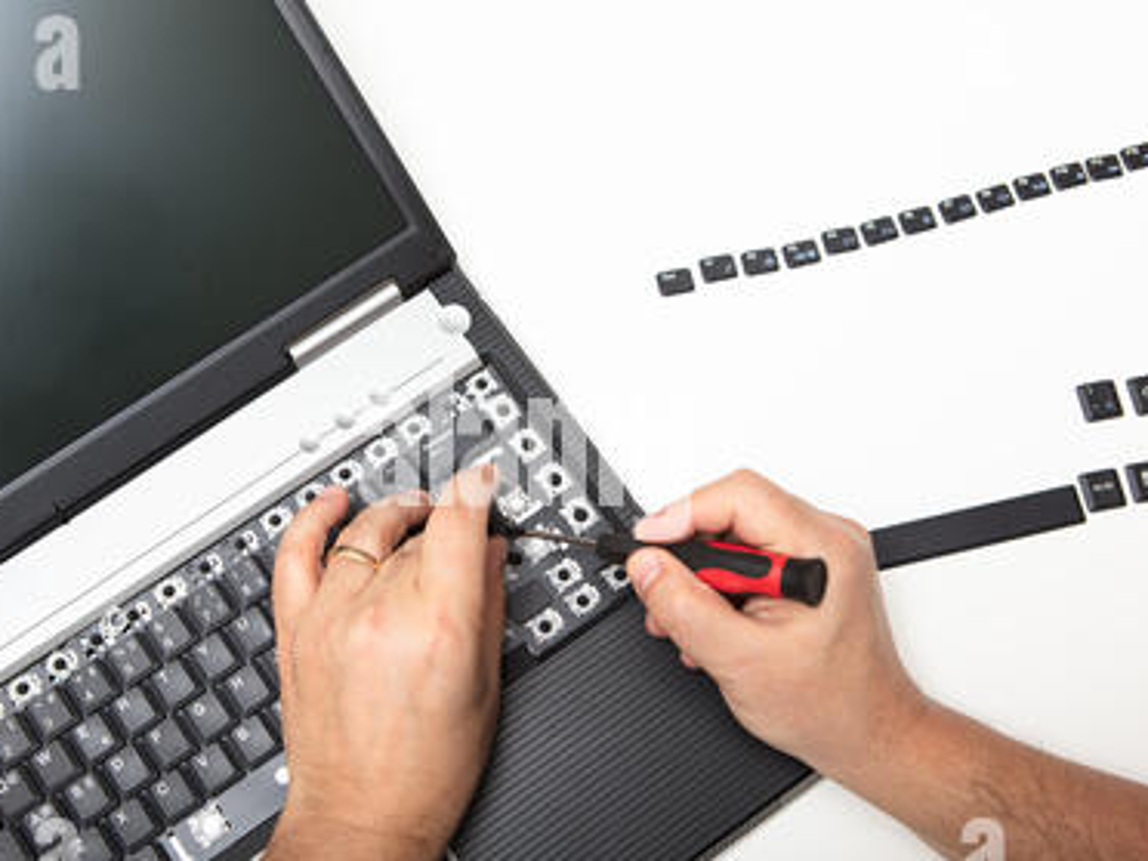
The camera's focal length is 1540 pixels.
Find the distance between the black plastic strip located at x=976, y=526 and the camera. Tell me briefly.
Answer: Close to 61.6 centimetres.
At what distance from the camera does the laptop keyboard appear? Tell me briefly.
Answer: 58.7 centimetres.
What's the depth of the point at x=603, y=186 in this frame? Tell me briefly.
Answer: 69.3 centimetres.
